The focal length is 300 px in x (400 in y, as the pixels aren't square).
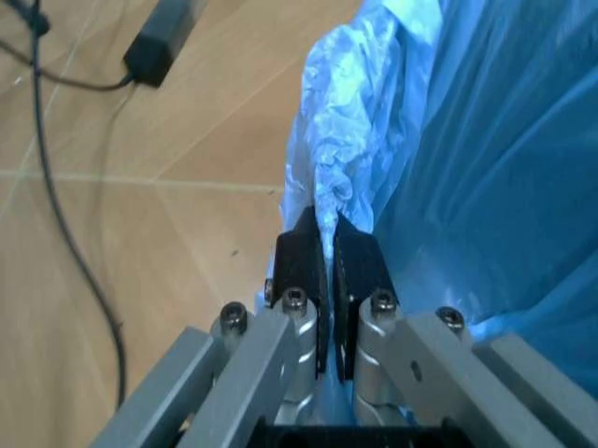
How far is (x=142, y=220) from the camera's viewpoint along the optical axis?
1.230 ft

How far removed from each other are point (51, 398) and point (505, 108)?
43.6cm

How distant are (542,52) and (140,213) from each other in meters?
0.40

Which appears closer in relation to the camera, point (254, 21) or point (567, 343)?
point (567, 343)

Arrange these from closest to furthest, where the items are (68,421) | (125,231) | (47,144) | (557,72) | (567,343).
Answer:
(557,72) → (567,343) → (68,421) → (125,231) → (47,144)

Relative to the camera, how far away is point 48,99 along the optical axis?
44.8cm

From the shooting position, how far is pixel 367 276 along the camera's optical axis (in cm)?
9.9

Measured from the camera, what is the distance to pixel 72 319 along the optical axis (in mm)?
335

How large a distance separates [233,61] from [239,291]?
275 mm

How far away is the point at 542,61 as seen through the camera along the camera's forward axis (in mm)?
158

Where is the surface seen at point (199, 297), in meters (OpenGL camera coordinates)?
(-0.112, -0.060, -0.340)

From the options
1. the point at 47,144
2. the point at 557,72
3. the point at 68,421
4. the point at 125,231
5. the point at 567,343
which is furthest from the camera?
the point at 47,144

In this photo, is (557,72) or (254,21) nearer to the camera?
(557,72)

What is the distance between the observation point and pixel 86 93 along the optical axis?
1.471 feet

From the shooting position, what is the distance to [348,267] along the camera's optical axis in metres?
0.10

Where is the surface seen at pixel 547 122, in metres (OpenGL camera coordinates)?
(0.137, 0.043, -0.166)

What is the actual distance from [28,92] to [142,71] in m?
0.18

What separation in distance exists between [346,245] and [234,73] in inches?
15.92

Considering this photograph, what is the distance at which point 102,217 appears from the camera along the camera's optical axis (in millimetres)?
379

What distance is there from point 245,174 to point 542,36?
308 millimetres

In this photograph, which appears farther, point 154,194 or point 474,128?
point 154,194

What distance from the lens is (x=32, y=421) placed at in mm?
301

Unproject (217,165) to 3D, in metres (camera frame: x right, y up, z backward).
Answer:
(-0.107, 0.060, -0.398)
